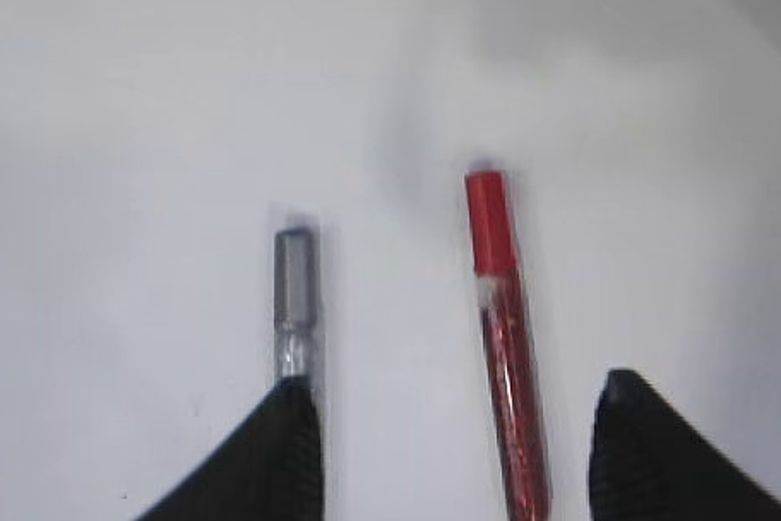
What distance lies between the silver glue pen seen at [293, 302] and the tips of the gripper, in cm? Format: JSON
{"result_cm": 15.6}
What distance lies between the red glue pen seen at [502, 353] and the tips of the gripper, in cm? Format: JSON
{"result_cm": 14.1}
